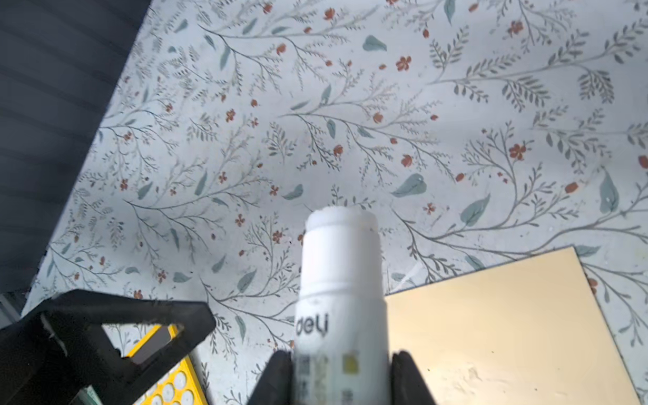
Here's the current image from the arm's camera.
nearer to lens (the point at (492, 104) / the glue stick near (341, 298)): glue stick near (341, 298)
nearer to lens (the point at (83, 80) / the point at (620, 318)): point at (620, 318)
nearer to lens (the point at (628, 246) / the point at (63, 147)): point at (628, 246)
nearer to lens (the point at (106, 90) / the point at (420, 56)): point at (420, 56)
